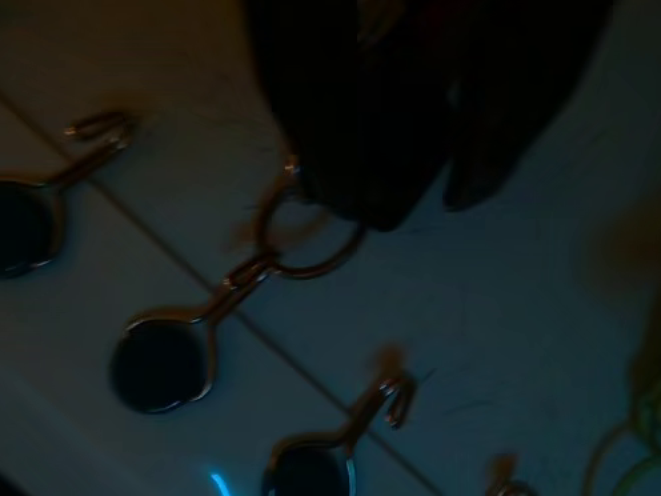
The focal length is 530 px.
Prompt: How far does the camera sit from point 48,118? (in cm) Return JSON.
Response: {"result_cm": 11.5}

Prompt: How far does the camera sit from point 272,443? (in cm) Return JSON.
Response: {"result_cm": 12.1}

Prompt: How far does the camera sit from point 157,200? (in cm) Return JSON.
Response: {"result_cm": 11.7}

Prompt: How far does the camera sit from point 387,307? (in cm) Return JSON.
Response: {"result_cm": 12.1}

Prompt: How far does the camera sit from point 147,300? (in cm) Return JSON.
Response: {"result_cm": 11.8}

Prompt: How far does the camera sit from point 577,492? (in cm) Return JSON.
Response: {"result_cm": 12.6}

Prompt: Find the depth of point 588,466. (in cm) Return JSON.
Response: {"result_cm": 12.6}

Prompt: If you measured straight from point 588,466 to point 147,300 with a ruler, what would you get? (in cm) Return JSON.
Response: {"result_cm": 11.4}

